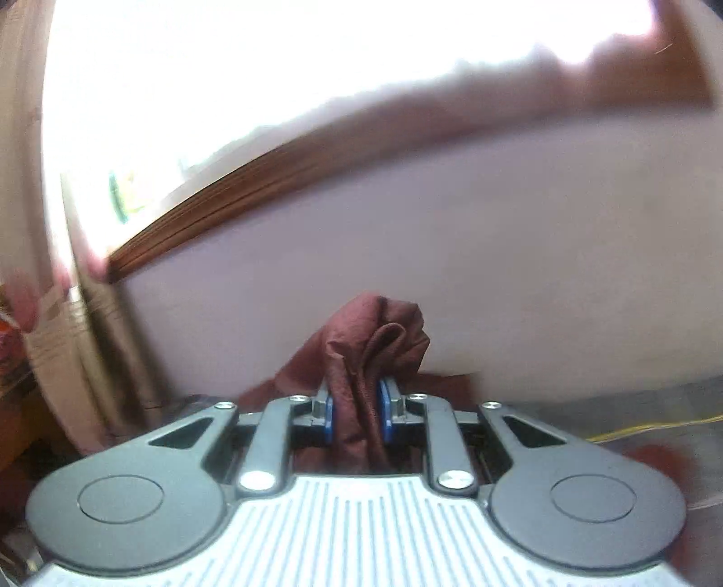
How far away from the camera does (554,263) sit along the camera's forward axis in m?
0.345

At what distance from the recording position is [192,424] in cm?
7.9

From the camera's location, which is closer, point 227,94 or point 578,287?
point 578,287

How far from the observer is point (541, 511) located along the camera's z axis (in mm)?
44

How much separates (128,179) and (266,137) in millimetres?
508

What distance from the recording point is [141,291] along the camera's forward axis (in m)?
0.703

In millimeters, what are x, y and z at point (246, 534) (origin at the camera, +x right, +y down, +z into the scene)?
(-16, 36, 43)

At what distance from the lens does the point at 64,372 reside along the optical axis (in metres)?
0.585

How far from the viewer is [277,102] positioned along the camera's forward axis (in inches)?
18.40

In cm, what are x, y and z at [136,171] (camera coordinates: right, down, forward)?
(-52.3, -33.2, 68.0)

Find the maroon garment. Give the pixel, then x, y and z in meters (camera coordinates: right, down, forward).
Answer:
(375,343), at (0.010, 0.014, 0.126)

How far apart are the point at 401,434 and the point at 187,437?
0.060m

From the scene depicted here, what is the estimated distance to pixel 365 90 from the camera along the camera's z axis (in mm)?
380

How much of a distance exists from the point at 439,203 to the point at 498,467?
357mm

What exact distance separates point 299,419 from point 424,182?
1.140 feet

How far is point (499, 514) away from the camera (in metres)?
0.046

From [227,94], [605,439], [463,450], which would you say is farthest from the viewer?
[227,94]

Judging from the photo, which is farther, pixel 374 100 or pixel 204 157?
pixel 204 157
